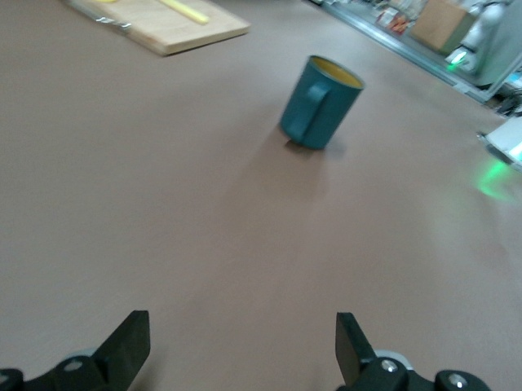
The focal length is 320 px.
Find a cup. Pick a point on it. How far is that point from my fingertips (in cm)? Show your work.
Where the fingertips would meet: at (243, 318), depth: about 16.4 cm
Cup: at (320, 101), depth: about 36.6 cm
Ahead = object depth - fingertip depth = 36.6 - 16.4 = 20.2 cm
Right of the fingertips: about 7.6 cm
Down from the fingertips: about -17.6 cm
Straight-line distance = sqrt(ahead^2 + right^2 + down^2) = sqrt(20.2^2 + 7.6^2 + (-17.6)^2) = 27.8 cm
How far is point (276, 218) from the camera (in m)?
0.296
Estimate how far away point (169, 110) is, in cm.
35.5
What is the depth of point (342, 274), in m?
0.277
